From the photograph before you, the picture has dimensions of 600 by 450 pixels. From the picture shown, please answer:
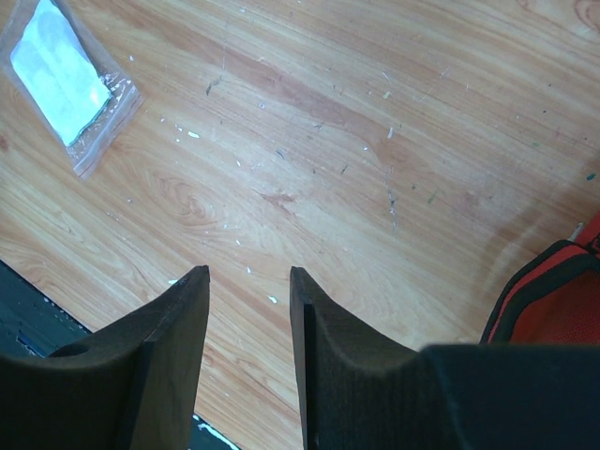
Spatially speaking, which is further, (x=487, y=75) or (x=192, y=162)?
(x=192, y=162)

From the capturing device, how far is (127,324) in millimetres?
88

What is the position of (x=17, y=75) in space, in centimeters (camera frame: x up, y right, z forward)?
(12.1, -22.9, 30.5)

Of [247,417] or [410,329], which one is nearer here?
[410,329]

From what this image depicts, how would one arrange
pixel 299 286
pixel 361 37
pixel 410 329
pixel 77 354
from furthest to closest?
pixel 410 329, pixel 361 37, pixel 299 286, pixel 77 354

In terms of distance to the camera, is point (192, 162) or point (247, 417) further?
point (247, 417)

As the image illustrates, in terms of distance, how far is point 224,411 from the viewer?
0.320 m

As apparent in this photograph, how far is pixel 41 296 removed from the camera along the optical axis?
1.179 feet

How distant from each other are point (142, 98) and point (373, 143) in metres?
0.163

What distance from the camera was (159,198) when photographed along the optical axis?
0.290 meters

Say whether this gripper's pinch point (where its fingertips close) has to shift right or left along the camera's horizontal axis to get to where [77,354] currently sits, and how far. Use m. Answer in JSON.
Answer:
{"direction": "left", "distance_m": 0.020}

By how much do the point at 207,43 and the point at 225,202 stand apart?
0.336 ft

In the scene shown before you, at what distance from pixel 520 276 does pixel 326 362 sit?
0.522 feet

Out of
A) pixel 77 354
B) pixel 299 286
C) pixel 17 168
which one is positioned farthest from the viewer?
pixel 17 168

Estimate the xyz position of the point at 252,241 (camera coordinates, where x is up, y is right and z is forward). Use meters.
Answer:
(-0.011, -0.033, 0.275)

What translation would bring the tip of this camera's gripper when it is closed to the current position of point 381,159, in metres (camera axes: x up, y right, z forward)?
(0.056, 0.065, 0.088)

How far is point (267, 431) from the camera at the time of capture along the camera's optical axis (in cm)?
31.1

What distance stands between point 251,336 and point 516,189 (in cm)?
19.3

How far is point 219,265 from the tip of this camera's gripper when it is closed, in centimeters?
14.6

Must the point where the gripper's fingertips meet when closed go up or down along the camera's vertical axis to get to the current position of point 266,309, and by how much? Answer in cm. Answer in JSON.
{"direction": "down", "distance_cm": 4.1}

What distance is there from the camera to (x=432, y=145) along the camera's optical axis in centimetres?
22.6

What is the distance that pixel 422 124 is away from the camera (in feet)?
0.737

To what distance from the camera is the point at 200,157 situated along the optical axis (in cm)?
27.2

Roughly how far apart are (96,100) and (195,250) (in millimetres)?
132

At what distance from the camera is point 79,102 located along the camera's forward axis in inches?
11.25

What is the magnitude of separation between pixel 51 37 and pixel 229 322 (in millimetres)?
249

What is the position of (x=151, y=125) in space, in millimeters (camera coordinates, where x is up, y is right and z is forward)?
(71, -106, 277)
